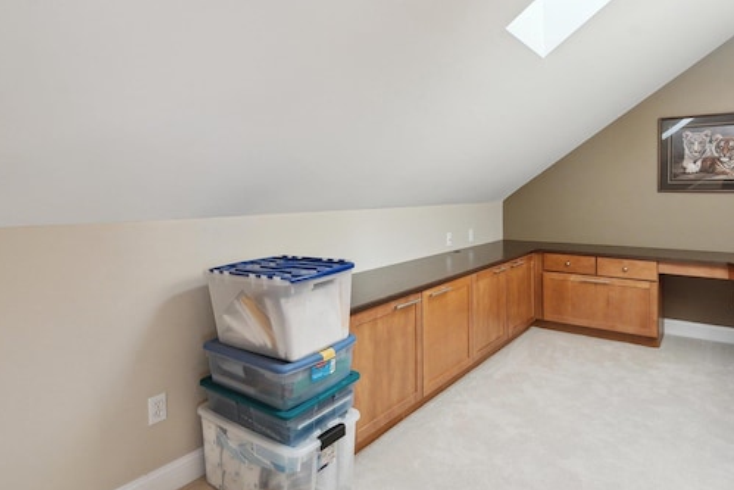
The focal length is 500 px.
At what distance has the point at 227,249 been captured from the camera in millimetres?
2429

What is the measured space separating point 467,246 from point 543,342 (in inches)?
42.5

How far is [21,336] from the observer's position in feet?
5.88

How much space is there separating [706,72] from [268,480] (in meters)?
4.25

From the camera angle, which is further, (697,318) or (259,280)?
(697,318)

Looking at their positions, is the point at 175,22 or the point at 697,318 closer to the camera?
the point at 175,22

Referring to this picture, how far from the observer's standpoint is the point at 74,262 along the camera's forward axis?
1913 mm

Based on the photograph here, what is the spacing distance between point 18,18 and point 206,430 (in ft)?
5.47

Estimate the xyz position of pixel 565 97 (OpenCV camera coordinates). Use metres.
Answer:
(1.35, -1.00, 3.31)

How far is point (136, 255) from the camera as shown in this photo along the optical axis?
208 centimetres

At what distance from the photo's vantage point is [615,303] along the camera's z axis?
153 inches

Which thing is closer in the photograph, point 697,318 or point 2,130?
point 2,130

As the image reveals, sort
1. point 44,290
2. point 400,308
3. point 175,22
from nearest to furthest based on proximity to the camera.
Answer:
point 175,22 → point 44,290 → point 400,308

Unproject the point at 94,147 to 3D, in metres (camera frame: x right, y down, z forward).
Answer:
(-0.85, -0.30, 1.64)

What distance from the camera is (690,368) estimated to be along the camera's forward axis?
10.9ft

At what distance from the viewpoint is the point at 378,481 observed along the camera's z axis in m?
2.18

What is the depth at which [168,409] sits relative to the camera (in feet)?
7.21

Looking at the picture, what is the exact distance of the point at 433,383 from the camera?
9.86 feet

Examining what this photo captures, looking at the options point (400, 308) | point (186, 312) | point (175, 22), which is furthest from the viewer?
point (400, 308)

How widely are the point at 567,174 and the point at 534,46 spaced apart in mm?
2292

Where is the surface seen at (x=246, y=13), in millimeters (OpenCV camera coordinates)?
(-339, -656, 1476)

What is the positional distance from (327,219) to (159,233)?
1.06m

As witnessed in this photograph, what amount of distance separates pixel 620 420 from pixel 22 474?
108 inches
